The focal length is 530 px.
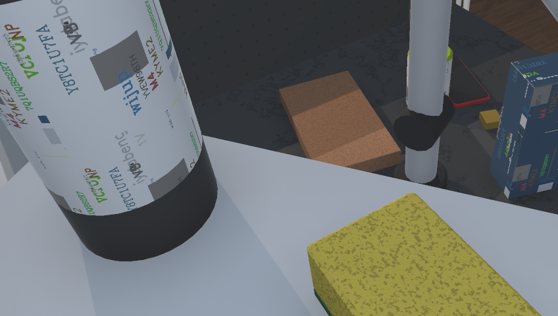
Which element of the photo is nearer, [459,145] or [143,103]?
[143,103]

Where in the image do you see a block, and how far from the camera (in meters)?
(489, 119), 0.891 meters

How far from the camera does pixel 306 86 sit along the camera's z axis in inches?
39.59

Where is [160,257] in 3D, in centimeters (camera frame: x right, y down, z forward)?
(-6.5, 5.5, 29.3)

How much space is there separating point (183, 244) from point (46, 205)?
0.338ft

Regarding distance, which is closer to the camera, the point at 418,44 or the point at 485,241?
the point at 485,241

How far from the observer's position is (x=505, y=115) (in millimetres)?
736

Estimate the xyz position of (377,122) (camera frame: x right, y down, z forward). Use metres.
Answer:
(0.168, -0.061, 0.904)

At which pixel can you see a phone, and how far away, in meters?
(464, 86), 0.974 meters

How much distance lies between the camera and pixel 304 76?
1082mm

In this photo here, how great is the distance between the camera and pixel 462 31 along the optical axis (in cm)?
111.9

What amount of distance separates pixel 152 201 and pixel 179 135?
3.6 centimetres

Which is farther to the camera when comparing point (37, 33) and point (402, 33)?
point (402, 33)

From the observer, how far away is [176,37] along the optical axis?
45.97 inches

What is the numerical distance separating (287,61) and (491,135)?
23.62 inches

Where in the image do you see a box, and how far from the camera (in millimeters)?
(339,124), 915 millimeters

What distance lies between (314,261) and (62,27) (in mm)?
139

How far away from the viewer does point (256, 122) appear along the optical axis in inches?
39.22

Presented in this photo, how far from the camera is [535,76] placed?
2.166 ft

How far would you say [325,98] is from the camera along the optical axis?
971 millimetres
